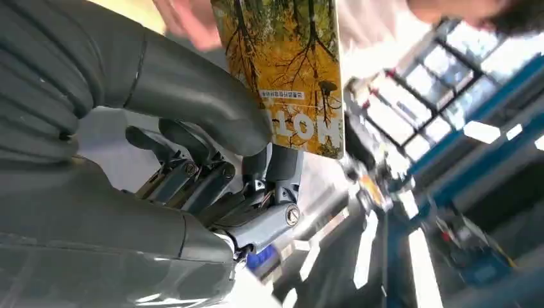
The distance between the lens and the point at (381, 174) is 1.87 metres.
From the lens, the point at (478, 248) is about 1.75 metres away.
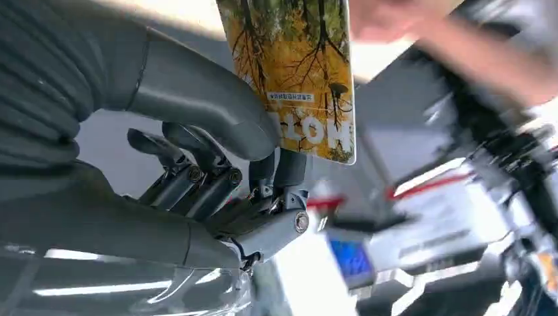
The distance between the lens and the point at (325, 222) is 1.29 metres.
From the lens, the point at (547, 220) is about 1.40 metres away.
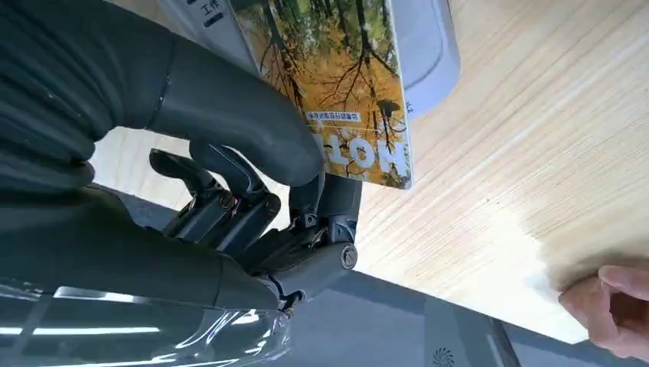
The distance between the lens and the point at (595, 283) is 0.31 metres.
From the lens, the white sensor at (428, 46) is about 0.13 metres away.
